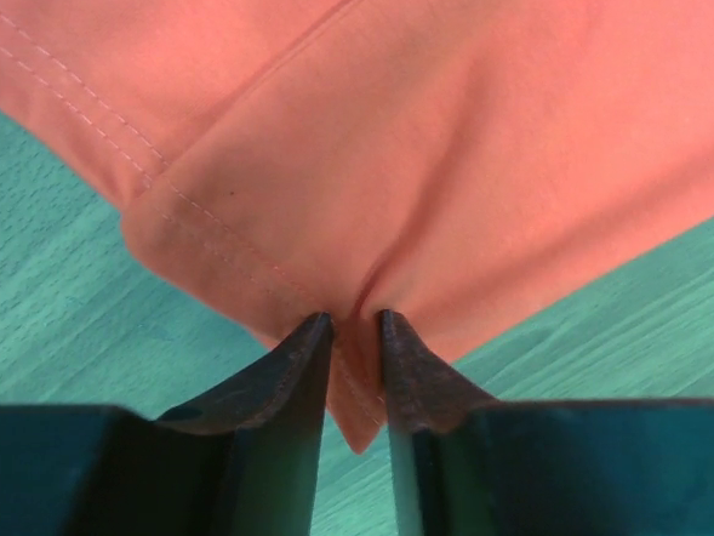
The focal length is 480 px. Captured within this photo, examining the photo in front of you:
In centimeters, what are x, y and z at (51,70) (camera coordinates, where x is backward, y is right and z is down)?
(-11.2, -7.1, -4.6)

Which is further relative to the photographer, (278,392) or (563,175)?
(563,175)

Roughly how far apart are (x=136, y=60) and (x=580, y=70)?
10.6 centimetres

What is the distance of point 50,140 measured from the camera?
11.8 centimetres

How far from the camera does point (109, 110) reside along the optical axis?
0.383 feet

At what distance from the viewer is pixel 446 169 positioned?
0.12 m

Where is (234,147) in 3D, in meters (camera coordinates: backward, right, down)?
(-0.120, -0.031, -0.030)

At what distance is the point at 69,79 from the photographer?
11.3 centimetres

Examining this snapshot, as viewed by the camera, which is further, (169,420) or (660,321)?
(660,321)

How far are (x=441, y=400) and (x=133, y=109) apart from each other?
0.328ft

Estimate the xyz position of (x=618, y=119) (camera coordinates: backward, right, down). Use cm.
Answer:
(-12.0, 6.8, -3.9)

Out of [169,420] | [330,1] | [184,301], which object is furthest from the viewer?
[184,301]

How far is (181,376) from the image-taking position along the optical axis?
0.531 ft

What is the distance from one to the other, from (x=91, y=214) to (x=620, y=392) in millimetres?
186

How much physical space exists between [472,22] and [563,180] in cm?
4.8

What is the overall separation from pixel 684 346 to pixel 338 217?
132 mm

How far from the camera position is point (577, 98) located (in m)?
0.12

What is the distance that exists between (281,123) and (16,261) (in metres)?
0.09

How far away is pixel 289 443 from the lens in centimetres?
9.0

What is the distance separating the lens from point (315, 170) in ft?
0.41

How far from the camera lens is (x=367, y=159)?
12.3 cm

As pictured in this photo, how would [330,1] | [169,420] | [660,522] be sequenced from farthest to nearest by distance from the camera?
[330,1], [169,420], [660,522]
